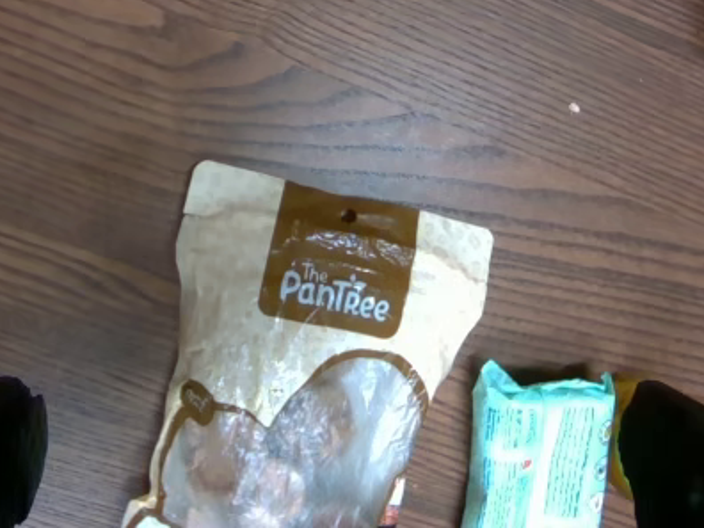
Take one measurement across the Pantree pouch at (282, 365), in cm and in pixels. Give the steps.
Physical size ~ 12.6 cm
Opposite edges: (181, 346), (430, 394)
Size in the image = sqrt((430 - 181)**2 + (394 - 346)**2) = 254 px
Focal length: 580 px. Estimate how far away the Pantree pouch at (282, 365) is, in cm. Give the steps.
Depth = focal length * physical size / size in the image = 580 * 12.6 / 254 = 28.8 cm
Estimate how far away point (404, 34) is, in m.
0.296
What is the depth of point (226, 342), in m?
0.264
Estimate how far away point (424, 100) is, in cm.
30.0
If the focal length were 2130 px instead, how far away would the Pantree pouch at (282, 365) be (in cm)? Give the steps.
Depth = focal length * physical size / size in the image = 2130 * 12.6 / 254 = 105.7 cm
